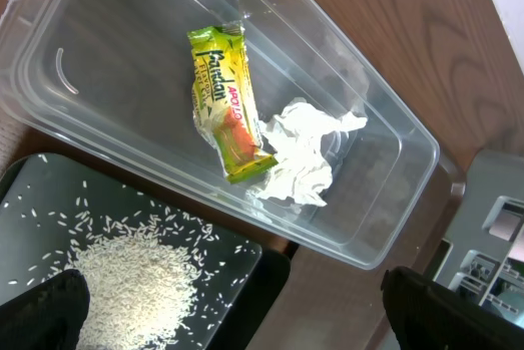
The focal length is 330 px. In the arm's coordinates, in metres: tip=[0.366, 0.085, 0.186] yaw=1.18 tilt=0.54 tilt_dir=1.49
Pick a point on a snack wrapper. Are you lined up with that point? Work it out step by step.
Snack wrapper: pixel (222, 88)
Where the gripper would land: (112, 150)
Offset right in the image ~ 0.084 m
Offset up in the image ~ 0.045 m
Image right, in the arm's axes = (cos(yaw), sin(yaw)) = (cos(1.18), sin(1.18)) = (0.381, 0.925)
Image up, in the arm's axes = (-sin(yaw), cos(yaw)) = (-0.925, 0.381)
Move = offset right * image right + offset up * image up = 0.084 * (0.381, 0.925) + 0.045 * (-0.925, 0.381) = (-0.010, 0.095) m
Target = tip + move = (0.366, 0.085) + (-0.010, 0.095) = (0.356, 0.180) m
Distance to move = sqrt((-0.010)**2 + 0.095**2) = 0.096 m
Lined up (within 0.02 m)? 0.096 >= 0.02, so no
